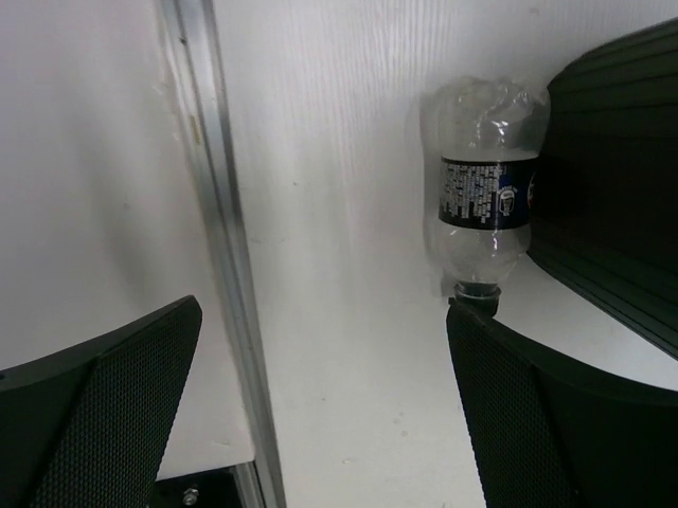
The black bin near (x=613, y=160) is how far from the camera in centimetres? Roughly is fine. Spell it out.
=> Twenty centimetres.
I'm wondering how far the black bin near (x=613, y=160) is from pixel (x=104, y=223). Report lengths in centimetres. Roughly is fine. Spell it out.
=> Twenty-nine centimetres.
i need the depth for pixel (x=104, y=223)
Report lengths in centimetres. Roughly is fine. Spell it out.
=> Twenty-five centimetres.
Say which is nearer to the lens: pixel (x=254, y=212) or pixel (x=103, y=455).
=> Pixel (x=103, y=455).
